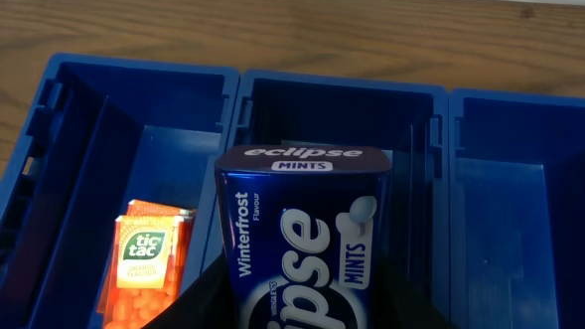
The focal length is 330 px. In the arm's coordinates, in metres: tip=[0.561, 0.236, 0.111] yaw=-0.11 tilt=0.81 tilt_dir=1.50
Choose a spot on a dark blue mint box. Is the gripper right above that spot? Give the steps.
Dark blue mint box: pixel (302, 235)
Where the gripper would land: (316, 253)
Gap right in the image ≈ -0.002 m
Gap up in the image ≈ 0.003 m
Image right, in the arm's axes = (cos(yaw), sin(yaw)) = (cos(-0.11), sin(-0.11)) = (0.994, -0.110)
Image up, in the arm's axes = (-sin(yaw), cos(yaw)) = (0.110, 0.994)
Move = gap right * image right + gap up * image up = -0.002 * (0.994, -0.110) + 0.003 * (0.110, 0.994) = (-0.002, 0.003) m
New position = tip + move = (0.561, 0.236) + (-0.002, 0.003) = (0.559, 0.239) m
Distance to move = sqrt((-0.002)^2 + 0.003^2) = 0.004 m
Lined up (within 0.02 m)? 0.004 < 0.02, so yes
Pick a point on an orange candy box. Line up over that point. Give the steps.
Orange candy box: pixel (149, 259)
Where the gripper would land: (316, 253)
Gap right in the image ≈ -0.089 m
Gap up in the image ≈ -0.005 m
Image right, in the arm's axes = (cos(yaw), sin(yaw)) = (cos(-0.11), sin(-0.11)) = (0.994, -0.110)
Image up, in the arm's axes = (-sin(yaw), cos(yaw)) = (0.110, 0.994)
Move = gap right * image right + gap up * image up = -0.089 * (0.994, -0.110) + (-0.005) * (0.110, 0.994) = (-0.089, 0.005) m
New position = tip + move = (0.561, 0.236) + (-0.089, 0.005) = (0.472, 0.241) m
Distance to move = sqrt((-0.089)^2 + 0.005^2) = 0.089 m
Already lined up (within 0.02 m)? 0.089 >= 0.02, so no
